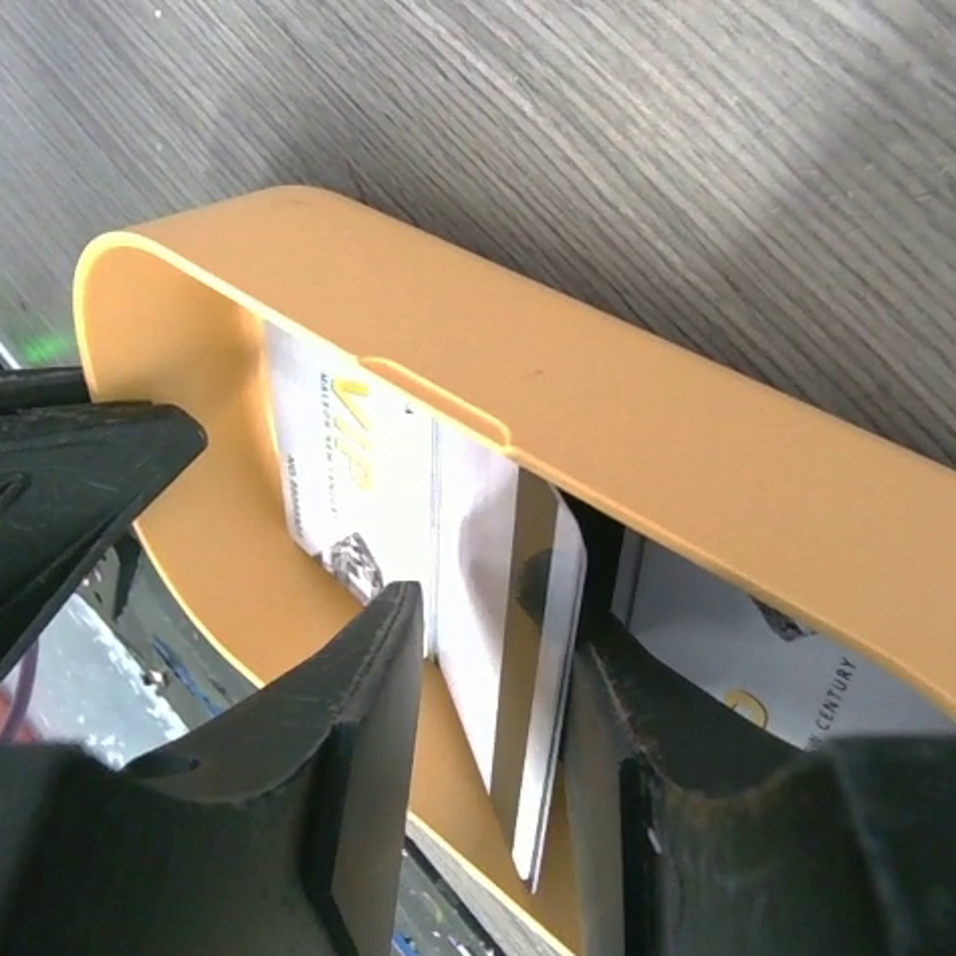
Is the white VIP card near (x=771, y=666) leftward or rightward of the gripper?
right
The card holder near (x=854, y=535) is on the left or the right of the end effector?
right
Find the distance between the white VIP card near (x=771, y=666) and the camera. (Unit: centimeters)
13.9 centimeters
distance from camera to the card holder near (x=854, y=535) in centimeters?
9.6 centimeters
